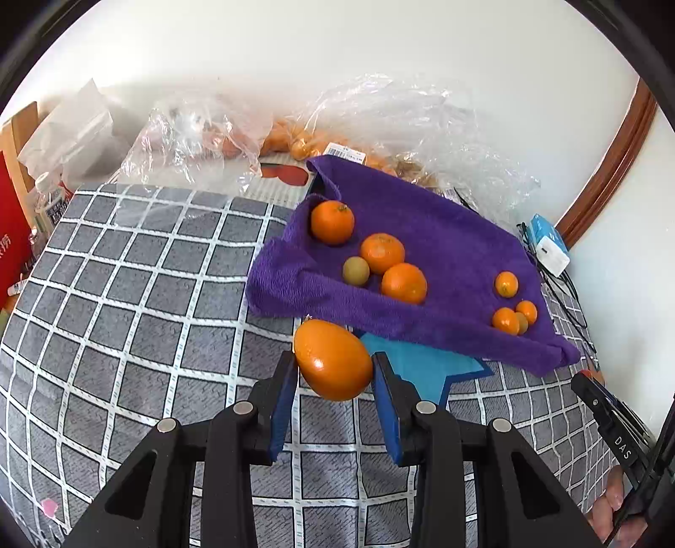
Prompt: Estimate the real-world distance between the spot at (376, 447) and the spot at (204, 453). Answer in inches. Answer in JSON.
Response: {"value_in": 4.9}

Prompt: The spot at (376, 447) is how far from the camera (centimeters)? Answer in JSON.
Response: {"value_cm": 15.1}

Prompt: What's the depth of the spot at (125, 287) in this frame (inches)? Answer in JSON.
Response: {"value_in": 6.3}

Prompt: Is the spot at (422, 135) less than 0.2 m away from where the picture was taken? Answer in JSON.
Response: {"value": false}

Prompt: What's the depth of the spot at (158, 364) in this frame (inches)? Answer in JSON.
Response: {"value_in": 5.6}

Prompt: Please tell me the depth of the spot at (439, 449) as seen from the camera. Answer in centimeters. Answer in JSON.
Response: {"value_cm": 5.7}

